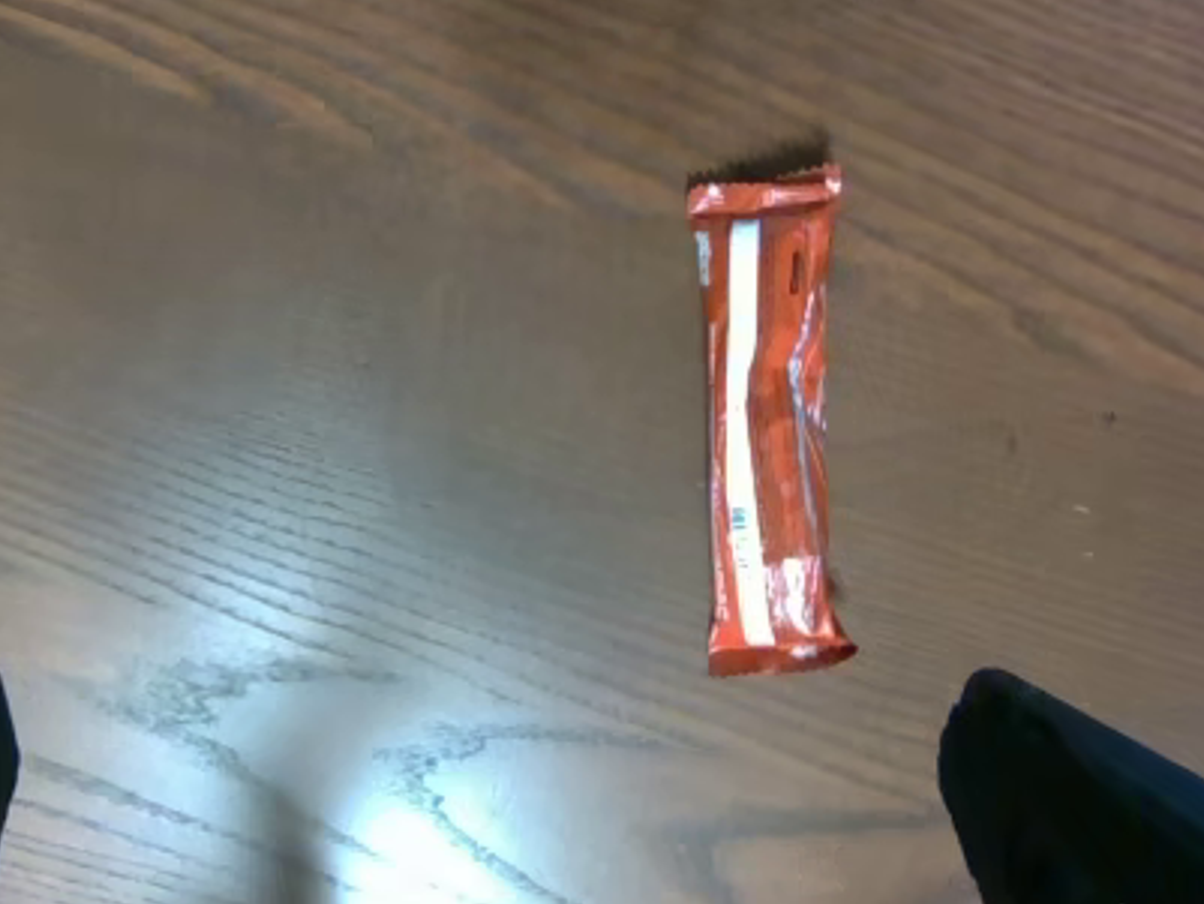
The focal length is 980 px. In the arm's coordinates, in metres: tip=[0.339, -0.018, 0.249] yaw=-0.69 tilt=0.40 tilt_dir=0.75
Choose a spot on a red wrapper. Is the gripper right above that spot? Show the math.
Red wrapper: pixel (764, 223)
Spot straight below the gripper: (435, 424)
Error right in the image ≈ 0.115 m
Error up in the image ≈ 0.073 m
Image right, in the arm's axes = (cos(yaw), sin(yaw)) = (cos(-0.69), sin(-0.69)) = (0.771, -0.637)
Image up, in the arm's axes = (-sin(yaw), cos(yaw)) = (0.637, 0.771)
Move = error right × image right + error up × image up = 0.115 × (0.771, -0.637) + 0.073 × (0.637, 0.771) = (0.135, -0.017) m
New position = tip + move = (0.339, -0.018) + (0.135, -0.017) = (0.474, -0.035) m
Length of the move = √(0.135² + (-0.017)²) = 0.136 m
Lined up (within 0.02 m)? 0.136 ≥ 0.02, so no
